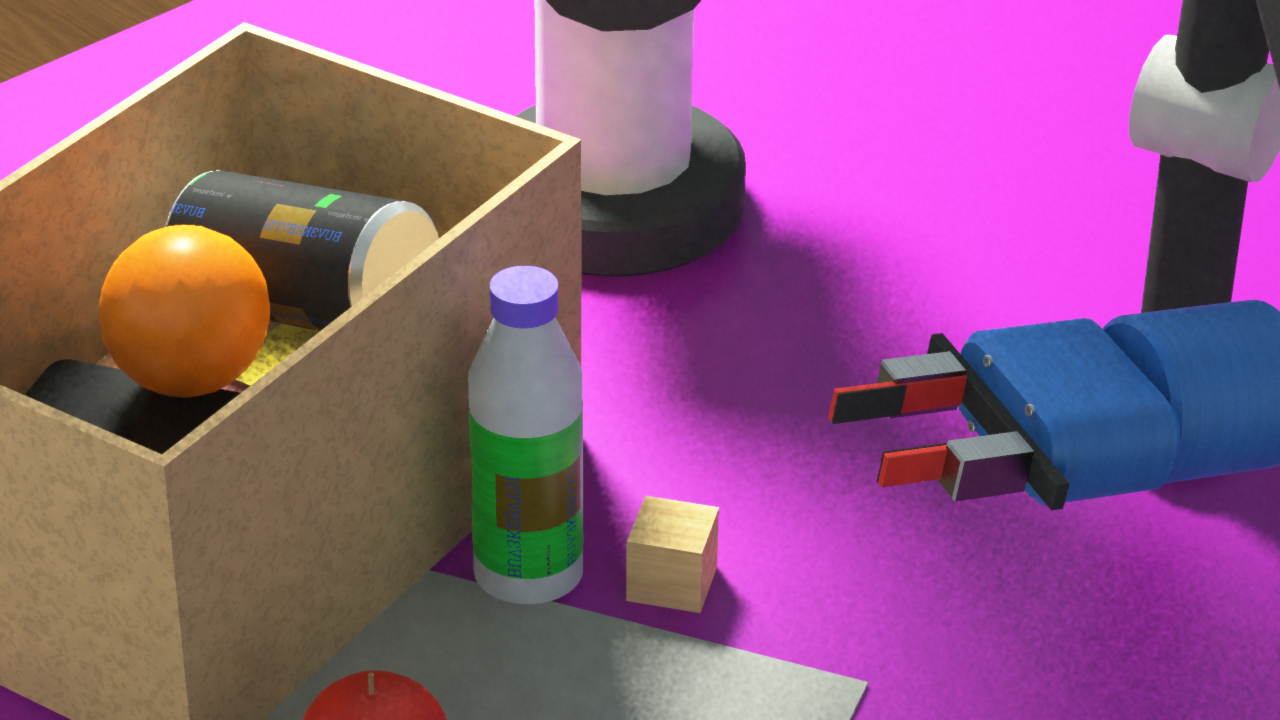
the bottle z distance from camera = 1.39 meters
width across the bottle = 0.05 meters
the cube at [672, 554] depth (from camera) = 1.42 meters
breadth of the cube at [672, 554] = 0.04 meters
